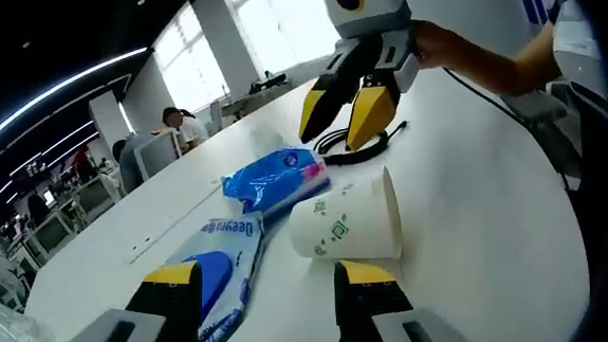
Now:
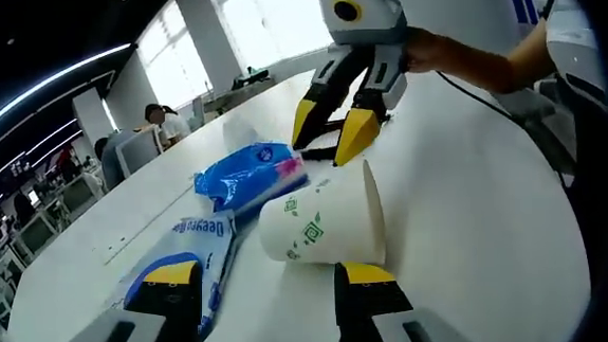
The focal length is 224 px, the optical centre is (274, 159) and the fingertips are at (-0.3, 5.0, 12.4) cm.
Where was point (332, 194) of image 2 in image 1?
[355, 196]
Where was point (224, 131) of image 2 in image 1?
[251, 138]
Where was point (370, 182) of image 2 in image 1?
[389, 186]
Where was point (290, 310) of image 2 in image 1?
[316, 302]
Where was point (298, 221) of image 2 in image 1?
[326, 220]
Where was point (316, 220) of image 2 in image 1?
[343, 219]
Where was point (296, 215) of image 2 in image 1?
[324, 215]
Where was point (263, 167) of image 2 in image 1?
[289, 172]
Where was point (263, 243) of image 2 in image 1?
[293, 241]
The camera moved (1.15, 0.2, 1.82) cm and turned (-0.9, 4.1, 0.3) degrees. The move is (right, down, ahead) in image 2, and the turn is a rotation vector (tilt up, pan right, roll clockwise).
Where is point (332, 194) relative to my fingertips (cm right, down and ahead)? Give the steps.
In image 1: (355, 196)
Lens distortion: small
Corrected for the turn = (355, 196) rotated by (0.9, -4.1, -0.3) degrees = (337, 191)
Shift in x = 337 - 332 = 5 px, too small to triangulate
Depth ~ 13.3 cm
Right of the camera = (x - centre x) * depth / focal length = (332 - 274) * 13.3 / 224 = 3.4 cm
Down from the camera = (y - centre y) * depth / focal length = (194 - 159) * 13.3 / 224 = 2.1 cm
From the fingertips = (right, down, depth) - fingertips = (3.4, 2.1, 13.3) - (-0.3, 5.0, 12.4) = (3.7, -2.9, 0.9) cm
Between the fingers? no
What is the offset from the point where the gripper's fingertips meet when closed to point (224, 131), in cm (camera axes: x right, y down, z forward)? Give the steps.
In image 1: (251, 138)
Lens distortion: too large to triangulate
Depth ~ 30.4 cm
Right of the camera ~ -6.9 cm
Down from the camera ~ -3.9 cm
From the fingertips = (right, down, depth) - fingertips = (-6.9, -3.9, 30.4) - (-0.3, 5.0, 12.4) = (-6.6, -8.9, 18.0) cm
Between the fingers? no
